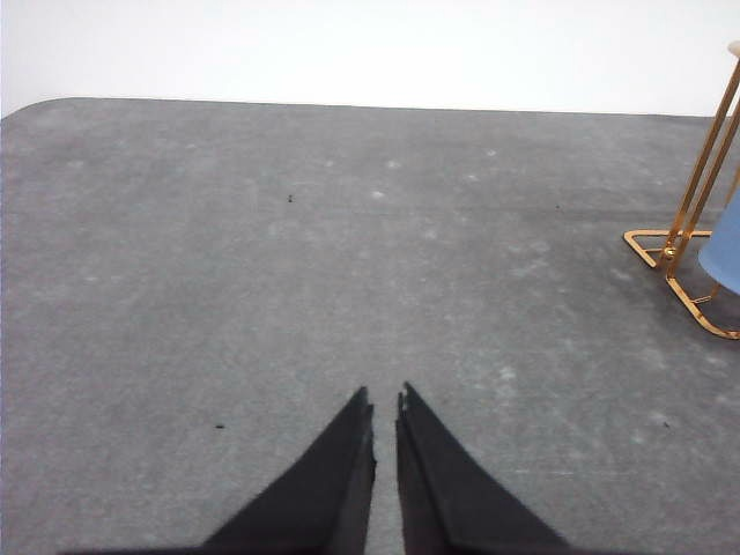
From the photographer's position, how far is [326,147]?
22.49 inches

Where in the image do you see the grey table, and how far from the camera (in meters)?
[289, 254], 0.384 meters

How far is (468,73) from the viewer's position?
67.8 centimetres

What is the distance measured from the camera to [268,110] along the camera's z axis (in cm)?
67.4

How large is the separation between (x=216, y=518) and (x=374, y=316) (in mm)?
150

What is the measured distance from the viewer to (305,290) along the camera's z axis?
13.70 inches

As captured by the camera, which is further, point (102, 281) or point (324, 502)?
point (102, 281)

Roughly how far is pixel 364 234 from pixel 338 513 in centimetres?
34.7

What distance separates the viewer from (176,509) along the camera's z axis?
217 millimetres

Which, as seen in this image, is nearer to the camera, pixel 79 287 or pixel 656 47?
pixel 79 287

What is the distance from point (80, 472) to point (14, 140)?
0.470m

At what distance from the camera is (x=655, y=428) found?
26.4 cm

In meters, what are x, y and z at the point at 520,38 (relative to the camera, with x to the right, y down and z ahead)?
(0.169, -0.296, 0.656)

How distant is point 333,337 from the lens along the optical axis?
1.018 feet

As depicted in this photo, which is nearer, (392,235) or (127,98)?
(392,235)

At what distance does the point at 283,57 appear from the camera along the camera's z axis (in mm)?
663

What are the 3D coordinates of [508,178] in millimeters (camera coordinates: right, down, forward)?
(122, -97, 519)

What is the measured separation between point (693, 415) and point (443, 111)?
1.716 ft
